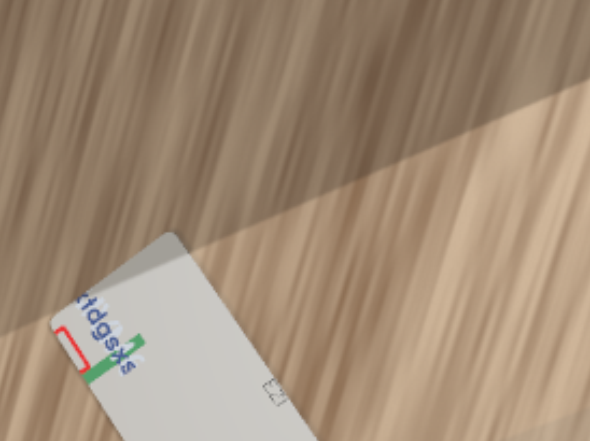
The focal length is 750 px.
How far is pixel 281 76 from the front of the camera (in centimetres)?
23.8

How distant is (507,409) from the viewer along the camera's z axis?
22.6cm

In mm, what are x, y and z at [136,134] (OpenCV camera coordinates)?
(-52, -28, 244)

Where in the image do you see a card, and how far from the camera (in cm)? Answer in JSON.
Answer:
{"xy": [184, 379], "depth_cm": 23.8}

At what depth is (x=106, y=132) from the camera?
245mm

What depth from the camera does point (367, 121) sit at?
23.4 cm

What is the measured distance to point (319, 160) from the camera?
0.236m

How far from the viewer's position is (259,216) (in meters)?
0.237

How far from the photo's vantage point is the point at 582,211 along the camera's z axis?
8.86 inches

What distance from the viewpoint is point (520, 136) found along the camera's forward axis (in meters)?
0.228
